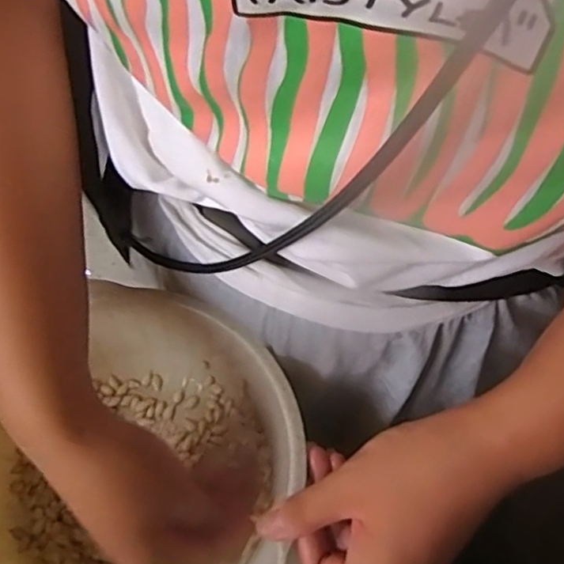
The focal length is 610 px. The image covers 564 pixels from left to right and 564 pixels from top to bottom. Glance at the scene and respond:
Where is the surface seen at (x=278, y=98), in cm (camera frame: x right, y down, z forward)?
(-0.1, -6.5, 21.9)

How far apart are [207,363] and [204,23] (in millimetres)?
278

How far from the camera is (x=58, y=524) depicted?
403mm

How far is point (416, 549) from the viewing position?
27.6 centimetres

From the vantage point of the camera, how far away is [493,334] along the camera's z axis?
1.202 feet

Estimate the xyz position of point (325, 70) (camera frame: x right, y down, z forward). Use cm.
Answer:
(1.4, -6.9, 20.0)

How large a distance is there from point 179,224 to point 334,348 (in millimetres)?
113

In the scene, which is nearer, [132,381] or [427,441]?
[427,441]

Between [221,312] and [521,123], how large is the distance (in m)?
0.221

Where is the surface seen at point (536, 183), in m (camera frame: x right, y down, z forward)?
(0.088, -0.034, 0.209)

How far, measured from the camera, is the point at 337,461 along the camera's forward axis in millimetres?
347

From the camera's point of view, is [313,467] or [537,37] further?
[313,467]

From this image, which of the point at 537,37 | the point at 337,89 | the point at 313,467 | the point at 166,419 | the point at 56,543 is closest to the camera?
the point at 537,37

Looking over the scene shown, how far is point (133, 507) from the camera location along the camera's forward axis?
309mm

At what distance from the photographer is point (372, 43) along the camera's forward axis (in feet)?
0.608

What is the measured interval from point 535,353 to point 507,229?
9.4 centimetres

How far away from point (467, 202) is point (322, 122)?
0.200 feet

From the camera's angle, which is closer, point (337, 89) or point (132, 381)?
point (337, 89)

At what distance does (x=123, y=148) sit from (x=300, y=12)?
0.480 feet

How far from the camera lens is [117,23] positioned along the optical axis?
0.714 ft

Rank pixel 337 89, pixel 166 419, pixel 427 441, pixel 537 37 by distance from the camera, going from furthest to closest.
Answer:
pixel 166 419 > pixel 427 441 > pixel 337 89 > pixel 537 37

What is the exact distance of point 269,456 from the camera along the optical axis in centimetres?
40.6

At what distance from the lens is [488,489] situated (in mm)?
280
